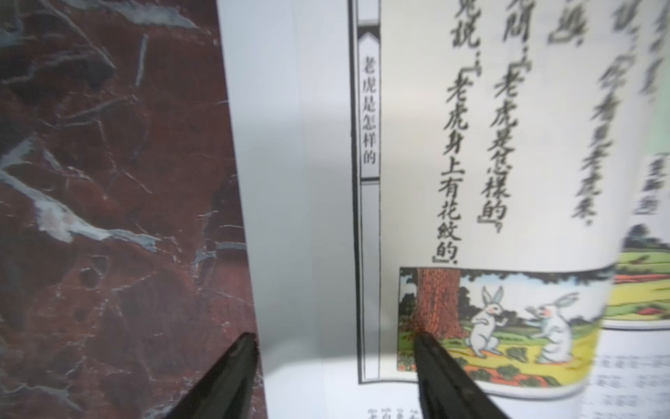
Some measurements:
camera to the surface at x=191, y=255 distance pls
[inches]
5 in
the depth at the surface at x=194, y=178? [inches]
5 in
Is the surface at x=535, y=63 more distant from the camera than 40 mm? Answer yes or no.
yes
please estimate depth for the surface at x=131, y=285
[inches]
5 in
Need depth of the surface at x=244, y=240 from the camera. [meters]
0.13 m
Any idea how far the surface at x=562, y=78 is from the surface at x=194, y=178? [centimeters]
15 cm
